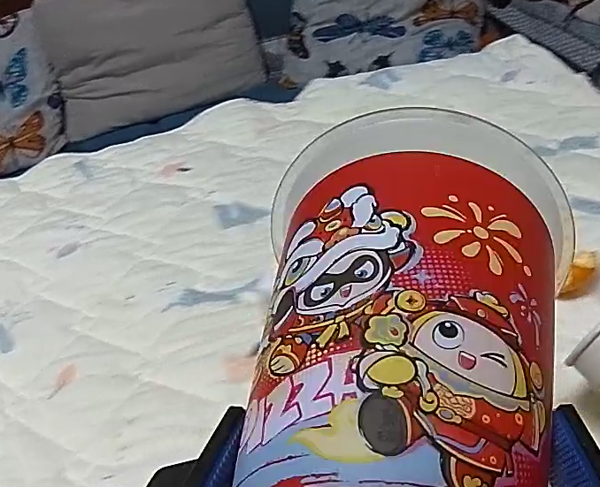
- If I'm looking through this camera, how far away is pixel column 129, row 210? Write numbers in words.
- forty-seven centimetres
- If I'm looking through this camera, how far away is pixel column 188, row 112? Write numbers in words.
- one hundred forty-eight centimetres
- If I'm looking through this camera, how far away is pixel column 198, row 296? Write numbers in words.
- thirty-seven centimetres
